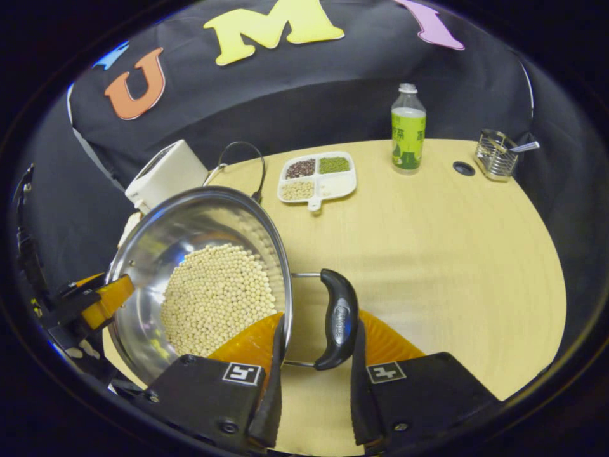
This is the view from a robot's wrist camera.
Quick one: the pot at x=189, y=223 or point x=392, y=205, which is farther out from the camera? Tell me briefly. Don't guess: give "absent" if it isn't shown.

Point x=392, y=205 is further.

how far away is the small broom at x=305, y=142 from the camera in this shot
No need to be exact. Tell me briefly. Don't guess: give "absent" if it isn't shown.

absent

What depth does the camera see the green bottle at x=407, y=131 at? No need to be exact. Tell me briefly. Don't guess: give "absent" if it isn't shown.

Depth: 29 centimeters.

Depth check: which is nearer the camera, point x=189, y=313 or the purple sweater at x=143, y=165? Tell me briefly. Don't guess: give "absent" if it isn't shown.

absent

How far is point x=318, y=232 from me, looking through this camera? No need to be exact. Tell me briefly.

The depth is 34 centimeters.

